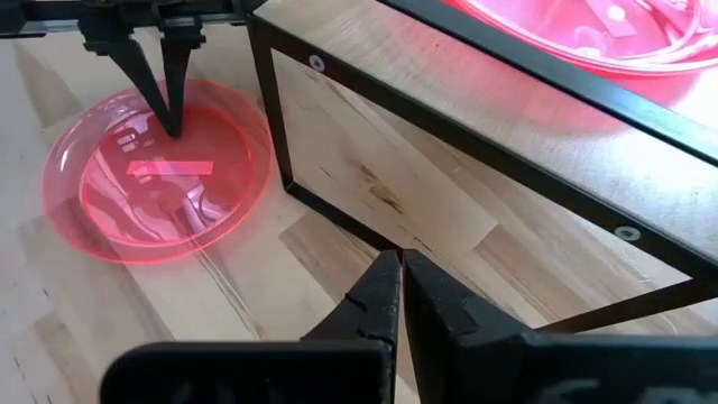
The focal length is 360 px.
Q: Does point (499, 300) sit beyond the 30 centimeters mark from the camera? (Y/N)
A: N
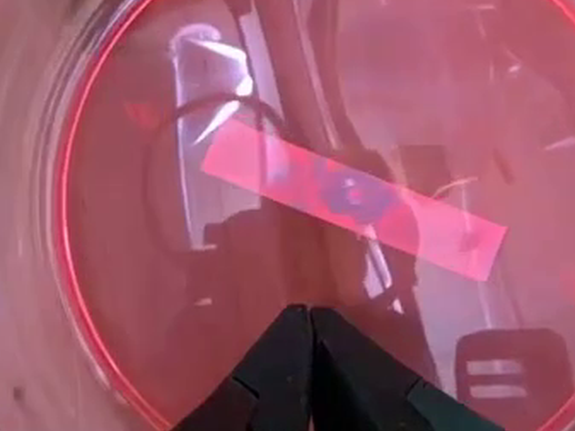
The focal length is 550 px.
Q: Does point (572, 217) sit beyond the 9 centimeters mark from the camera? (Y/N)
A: Y
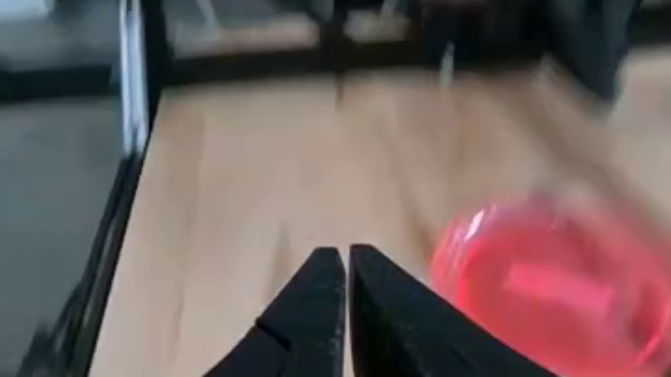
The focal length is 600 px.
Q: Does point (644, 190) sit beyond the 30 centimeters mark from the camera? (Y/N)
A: Y
